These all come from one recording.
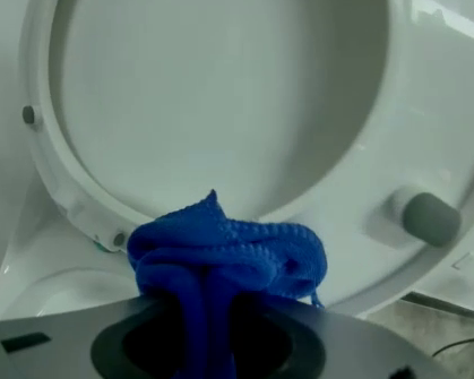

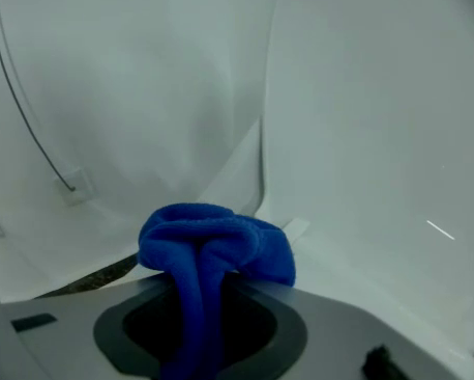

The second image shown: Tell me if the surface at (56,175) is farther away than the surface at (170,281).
Yes.
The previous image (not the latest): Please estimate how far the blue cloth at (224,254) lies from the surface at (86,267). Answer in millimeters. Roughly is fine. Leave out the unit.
143
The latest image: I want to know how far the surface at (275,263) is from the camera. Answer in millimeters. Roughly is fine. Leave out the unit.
104
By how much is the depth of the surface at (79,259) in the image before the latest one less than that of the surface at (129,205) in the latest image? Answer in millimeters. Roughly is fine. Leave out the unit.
317
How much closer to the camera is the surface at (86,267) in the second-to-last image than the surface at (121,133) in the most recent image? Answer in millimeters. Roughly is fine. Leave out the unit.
226
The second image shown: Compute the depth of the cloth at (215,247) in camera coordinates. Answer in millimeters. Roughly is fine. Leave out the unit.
93
